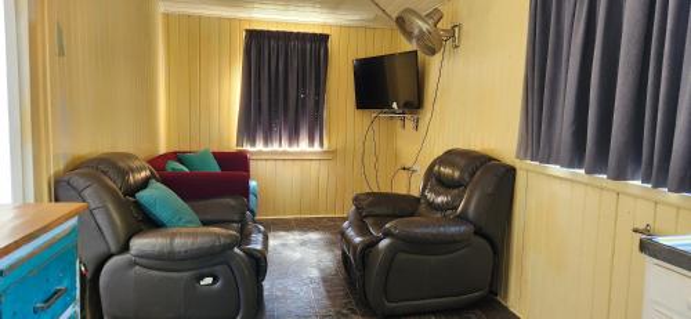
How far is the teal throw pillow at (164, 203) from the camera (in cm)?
249.6
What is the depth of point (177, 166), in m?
3.481
